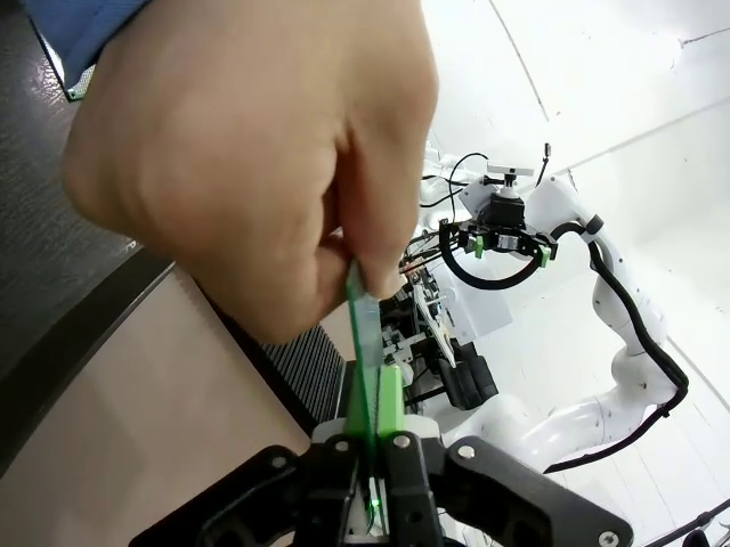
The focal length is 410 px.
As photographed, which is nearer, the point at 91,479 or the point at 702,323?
the point at 91,479

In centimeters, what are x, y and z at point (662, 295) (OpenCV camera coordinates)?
(304.4, 16.5, 347.0)

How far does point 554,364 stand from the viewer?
3.481m

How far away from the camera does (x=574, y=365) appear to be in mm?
3345

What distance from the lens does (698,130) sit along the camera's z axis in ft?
11.354

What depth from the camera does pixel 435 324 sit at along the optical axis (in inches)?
102.17

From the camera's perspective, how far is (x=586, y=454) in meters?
0.790

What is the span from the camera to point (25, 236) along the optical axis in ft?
0.754

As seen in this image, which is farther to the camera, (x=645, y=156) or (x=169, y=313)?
(x=645, y=156)

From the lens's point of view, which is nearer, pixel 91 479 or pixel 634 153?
pixel 91 479

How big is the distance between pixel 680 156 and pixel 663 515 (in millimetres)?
3847

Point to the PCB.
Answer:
(364, 331)

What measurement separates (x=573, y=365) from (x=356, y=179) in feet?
12.582

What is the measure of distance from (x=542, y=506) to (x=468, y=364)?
3361mm

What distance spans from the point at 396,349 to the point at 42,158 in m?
2.672

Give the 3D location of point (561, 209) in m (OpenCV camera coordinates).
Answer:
(0.369, -0.132, 0.708)

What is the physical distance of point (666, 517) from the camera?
1.918 m

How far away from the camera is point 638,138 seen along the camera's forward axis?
363.4 cm
